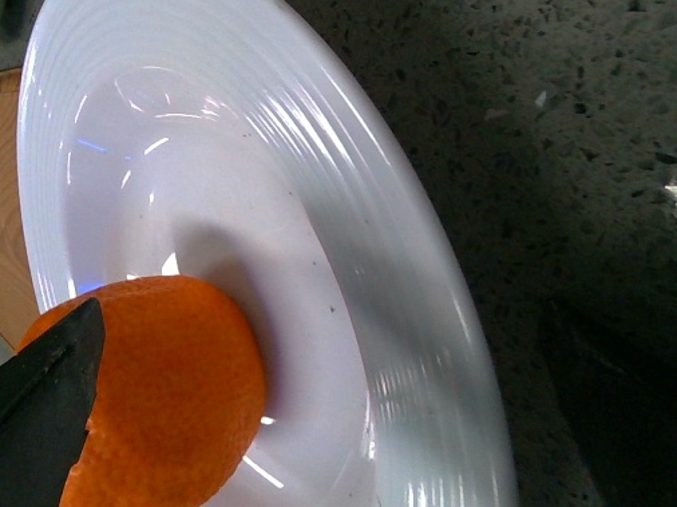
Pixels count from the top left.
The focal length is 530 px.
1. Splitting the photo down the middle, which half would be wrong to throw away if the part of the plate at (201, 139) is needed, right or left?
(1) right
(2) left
(2) left
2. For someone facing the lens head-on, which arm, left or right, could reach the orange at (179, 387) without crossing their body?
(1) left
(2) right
(2) right
